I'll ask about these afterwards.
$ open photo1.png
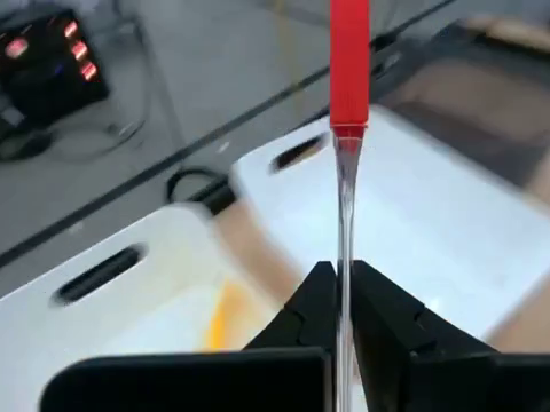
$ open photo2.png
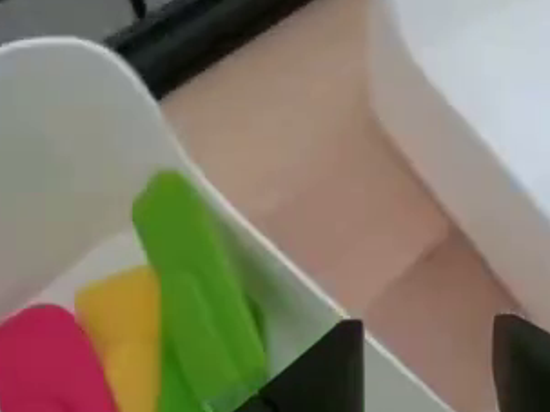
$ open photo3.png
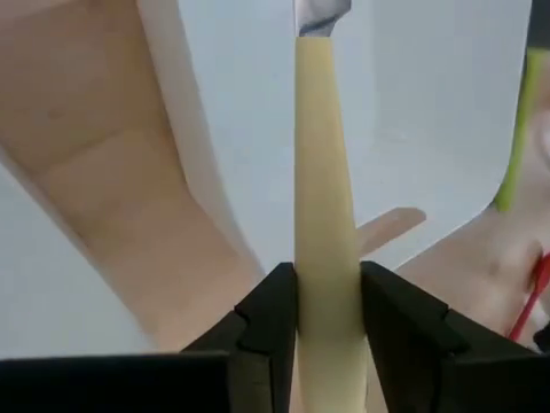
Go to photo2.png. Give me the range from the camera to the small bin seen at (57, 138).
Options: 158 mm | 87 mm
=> 158 mm
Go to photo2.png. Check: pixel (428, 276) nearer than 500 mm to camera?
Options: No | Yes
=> Yes
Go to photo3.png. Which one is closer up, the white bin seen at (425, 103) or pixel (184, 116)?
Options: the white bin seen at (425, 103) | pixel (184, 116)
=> pixel (184, 116)
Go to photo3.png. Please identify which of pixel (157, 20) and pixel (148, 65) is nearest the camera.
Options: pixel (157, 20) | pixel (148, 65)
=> pixel (157, 20)
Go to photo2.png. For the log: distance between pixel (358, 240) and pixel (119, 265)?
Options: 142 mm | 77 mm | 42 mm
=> 77 mm
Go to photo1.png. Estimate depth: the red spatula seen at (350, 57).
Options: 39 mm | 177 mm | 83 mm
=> 83 mm
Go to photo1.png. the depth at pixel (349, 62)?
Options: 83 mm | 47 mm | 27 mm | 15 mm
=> 83 mm
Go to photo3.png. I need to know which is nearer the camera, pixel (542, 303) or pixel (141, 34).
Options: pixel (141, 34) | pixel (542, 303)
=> pixel (141, 34)
